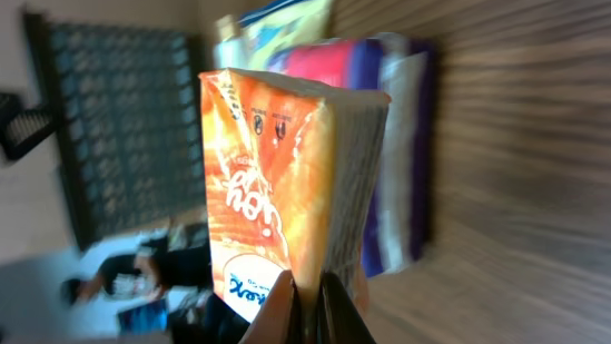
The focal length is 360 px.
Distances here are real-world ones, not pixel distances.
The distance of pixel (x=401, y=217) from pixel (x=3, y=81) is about 991 millimeters.
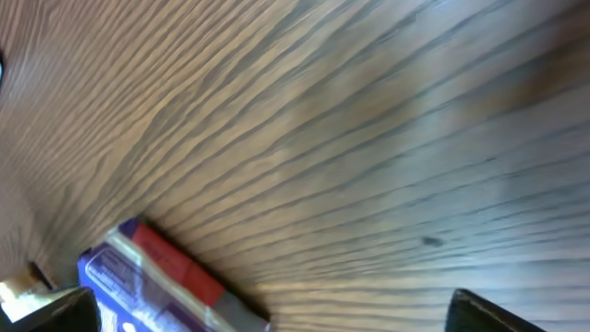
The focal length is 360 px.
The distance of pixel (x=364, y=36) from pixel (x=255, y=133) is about 67 millimeters.
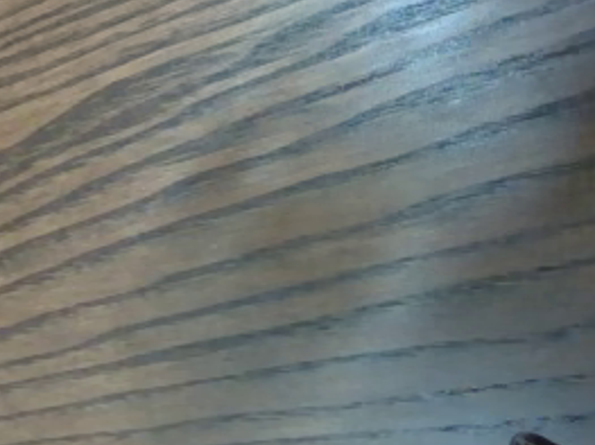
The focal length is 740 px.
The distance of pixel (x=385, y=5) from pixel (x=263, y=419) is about 98 millimeters.
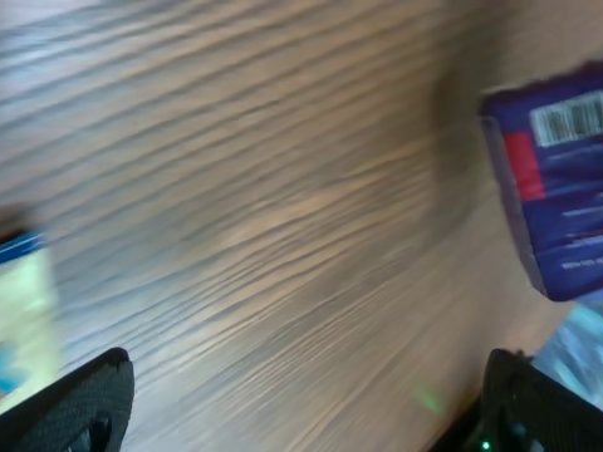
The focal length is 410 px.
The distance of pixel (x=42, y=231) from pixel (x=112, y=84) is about 52 millimeters.
